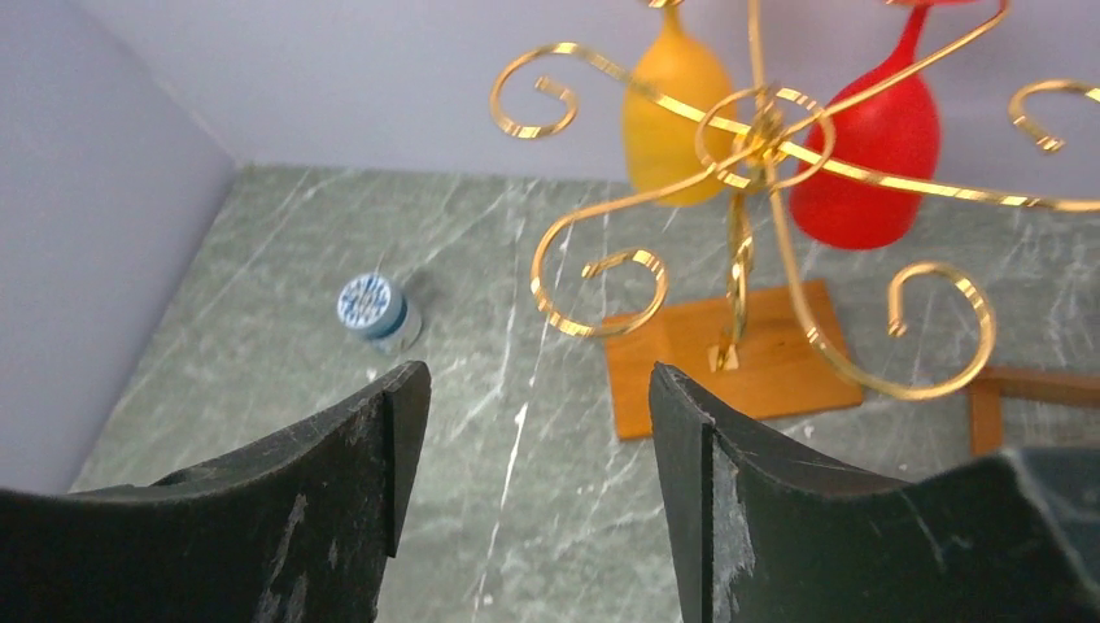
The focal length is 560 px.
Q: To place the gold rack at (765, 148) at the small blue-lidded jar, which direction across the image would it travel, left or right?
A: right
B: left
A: B
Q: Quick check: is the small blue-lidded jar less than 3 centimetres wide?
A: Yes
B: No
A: B
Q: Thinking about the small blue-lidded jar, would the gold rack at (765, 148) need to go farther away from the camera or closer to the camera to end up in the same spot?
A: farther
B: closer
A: A
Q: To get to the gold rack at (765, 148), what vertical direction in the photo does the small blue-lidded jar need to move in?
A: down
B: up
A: B
